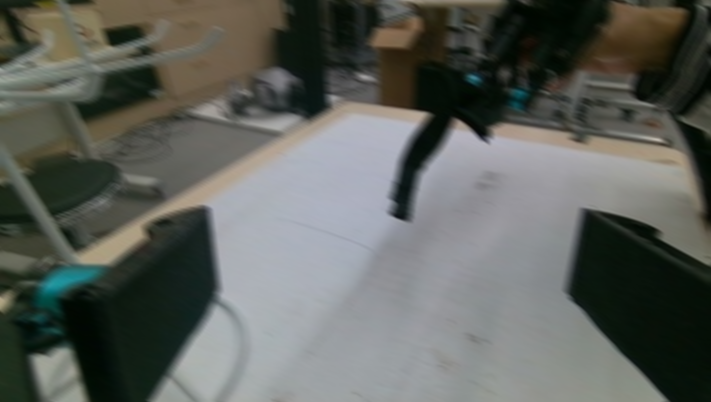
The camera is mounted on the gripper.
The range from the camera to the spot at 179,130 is two hundred forty-three centimetres.
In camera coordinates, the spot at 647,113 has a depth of two hundred twenty-three centimetres.
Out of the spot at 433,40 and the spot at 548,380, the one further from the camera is the spot at 433,40.
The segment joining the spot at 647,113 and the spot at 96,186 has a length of two hundred eighty centimetres.
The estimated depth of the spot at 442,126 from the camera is twenty-seven centimetres.
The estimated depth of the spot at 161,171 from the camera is one hundred ninety-six centimetres.
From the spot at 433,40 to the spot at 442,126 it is two hundred thirty-two centimetres.
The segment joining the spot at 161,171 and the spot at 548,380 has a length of two hundred nine centimetres.
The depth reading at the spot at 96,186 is ninety-seven centimetres.
